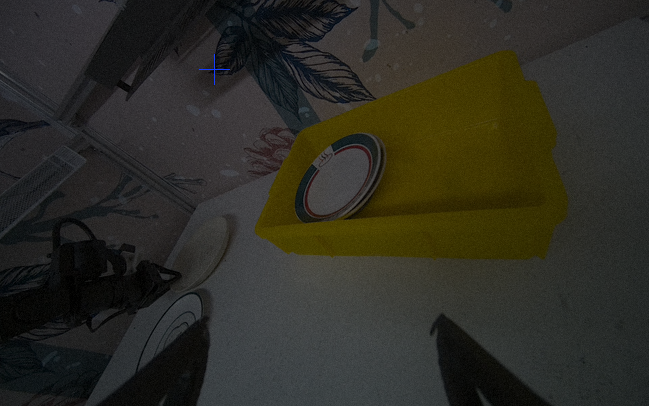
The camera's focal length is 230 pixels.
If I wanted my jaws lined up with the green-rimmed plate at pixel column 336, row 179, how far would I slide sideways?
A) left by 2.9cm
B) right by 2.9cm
B

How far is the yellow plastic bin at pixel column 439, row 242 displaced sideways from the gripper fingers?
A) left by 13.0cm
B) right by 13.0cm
B

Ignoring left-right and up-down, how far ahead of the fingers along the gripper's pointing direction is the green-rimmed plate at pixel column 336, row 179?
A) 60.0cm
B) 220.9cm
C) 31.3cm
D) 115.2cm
C

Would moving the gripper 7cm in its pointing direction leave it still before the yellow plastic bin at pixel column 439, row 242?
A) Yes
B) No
A

